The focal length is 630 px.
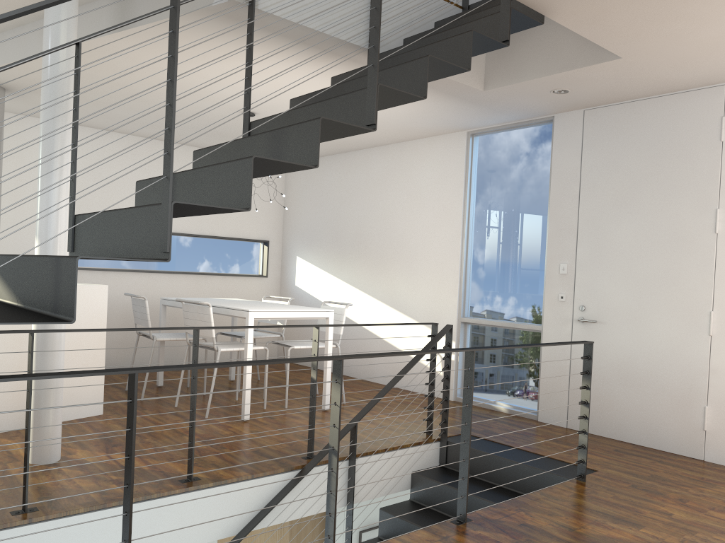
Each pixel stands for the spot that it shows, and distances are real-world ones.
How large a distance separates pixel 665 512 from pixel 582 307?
172 centimetres

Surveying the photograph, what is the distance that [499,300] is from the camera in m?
4.87

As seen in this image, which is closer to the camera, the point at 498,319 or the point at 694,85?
the point at 694,85

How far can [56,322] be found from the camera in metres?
1.55

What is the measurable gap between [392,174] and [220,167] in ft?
12.5

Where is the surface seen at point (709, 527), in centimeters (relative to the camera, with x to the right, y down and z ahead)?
(145, 100, 262)

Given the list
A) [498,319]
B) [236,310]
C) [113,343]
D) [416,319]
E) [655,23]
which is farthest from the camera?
[113,343]

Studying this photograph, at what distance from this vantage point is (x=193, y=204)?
1.77m

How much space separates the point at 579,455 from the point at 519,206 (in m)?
2.16

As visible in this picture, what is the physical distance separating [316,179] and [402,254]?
1.54 metres

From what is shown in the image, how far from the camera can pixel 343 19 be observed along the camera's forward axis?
10.6ft

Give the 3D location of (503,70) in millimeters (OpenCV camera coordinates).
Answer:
(876, -1351, 3891)

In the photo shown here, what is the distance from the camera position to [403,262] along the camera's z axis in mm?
5582

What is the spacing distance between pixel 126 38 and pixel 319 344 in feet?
7.98

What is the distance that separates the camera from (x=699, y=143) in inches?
146

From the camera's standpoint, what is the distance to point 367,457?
350cm

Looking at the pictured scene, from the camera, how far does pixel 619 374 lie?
4056mm

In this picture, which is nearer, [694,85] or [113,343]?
[694,85]

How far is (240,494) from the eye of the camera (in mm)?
2975

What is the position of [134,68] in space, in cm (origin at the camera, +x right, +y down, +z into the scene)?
(-141, -136, 388)

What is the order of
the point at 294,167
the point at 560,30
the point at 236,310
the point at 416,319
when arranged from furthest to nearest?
the point at 416,319, the point at 236,310, the point at 560,30, the point at 294,167

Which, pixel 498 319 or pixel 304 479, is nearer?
pixel 304 479

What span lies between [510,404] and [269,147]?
3234 mm
